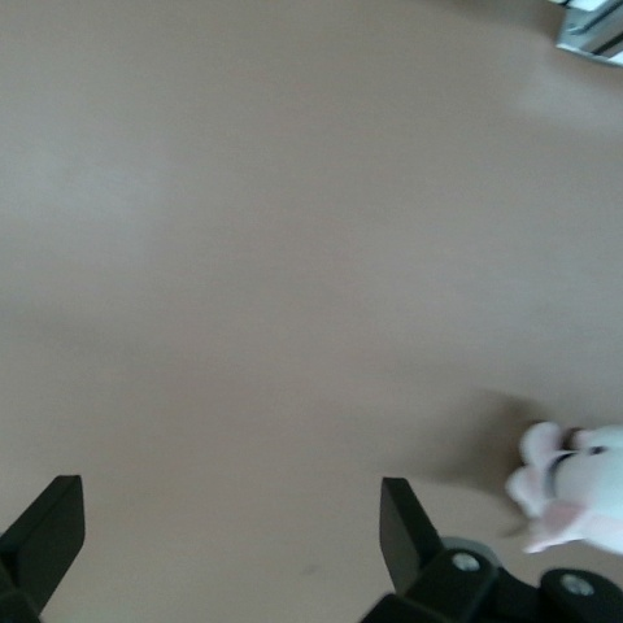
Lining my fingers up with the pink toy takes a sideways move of 30 centimeters to the right.
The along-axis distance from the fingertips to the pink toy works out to 25 centimeters.
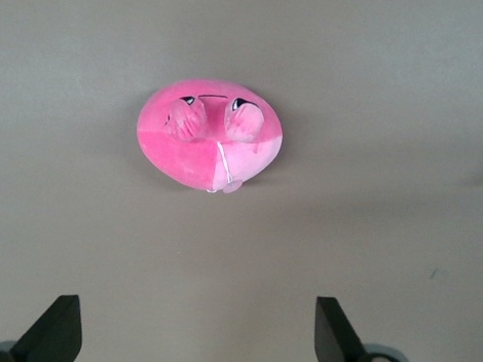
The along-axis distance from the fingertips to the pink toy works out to 30 centimeters.
